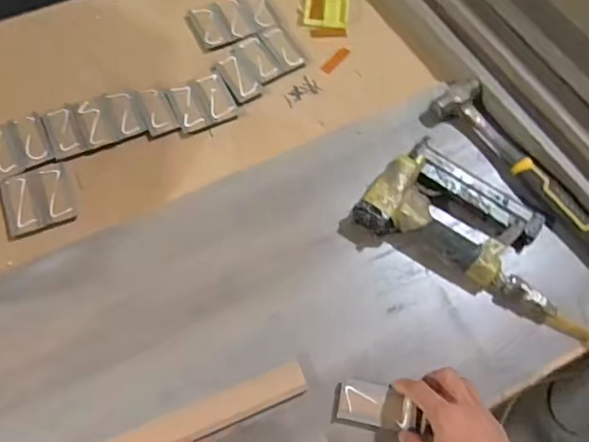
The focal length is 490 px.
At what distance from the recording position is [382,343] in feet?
1.84

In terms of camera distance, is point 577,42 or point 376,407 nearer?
point 376,407

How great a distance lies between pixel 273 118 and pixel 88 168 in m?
0.25

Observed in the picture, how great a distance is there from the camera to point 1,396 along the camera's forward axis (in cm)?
49.3

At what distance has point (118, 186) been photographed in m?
0.60

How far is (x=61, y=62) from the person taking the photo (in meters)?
0.72

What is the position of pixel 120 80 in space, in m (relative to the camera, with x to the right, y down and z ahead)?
(-0.272, -0.220, 0.746)

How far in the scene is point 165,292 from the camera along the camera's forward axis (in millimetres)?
546

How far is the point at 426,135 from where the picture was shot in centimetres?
67.3

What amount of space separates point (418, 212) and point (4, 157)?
0.52 m

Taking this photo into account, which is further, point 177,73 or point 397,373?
point 177,73

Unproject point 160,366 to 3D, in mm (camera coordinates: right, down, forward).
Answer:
(-148, 160, 527)

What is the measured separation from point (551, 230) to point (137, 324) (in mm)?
523

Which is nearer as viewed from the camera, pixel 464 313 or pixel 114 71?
pixel 464 313

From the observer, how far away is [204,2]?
2.456 feet

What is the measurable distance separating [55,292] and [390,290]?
15.19 inches

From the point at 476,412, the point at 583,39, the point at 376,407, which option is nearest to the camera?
the point at 476,412

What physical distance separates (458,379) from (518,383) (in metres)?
0.12

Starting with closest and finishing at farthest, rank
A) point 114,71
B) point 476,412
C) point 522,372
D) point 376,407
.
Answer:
point 476,412, point 376,407, point 522,372, point 114,71

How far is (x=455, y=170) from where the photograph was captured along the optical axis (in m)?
0.63

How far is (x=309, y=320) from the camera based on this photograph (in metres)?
0.56

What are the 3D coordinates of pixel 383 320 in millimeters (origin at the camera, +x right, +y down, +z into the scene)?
(102, 115, 574)

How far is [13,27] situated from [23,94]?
0.328ft
